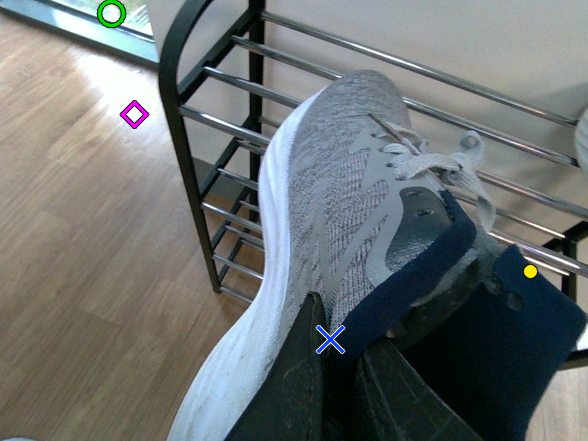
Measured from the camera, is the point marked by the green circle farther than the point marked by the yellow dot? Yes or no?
Yes
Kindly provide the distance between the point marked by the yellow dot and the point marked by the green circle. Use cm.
124.1 cm
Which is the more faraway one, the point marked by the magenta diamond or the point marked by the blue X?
The point marked by the magenta diamond
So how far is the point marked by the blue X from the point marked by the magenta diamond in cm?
98.5 cm
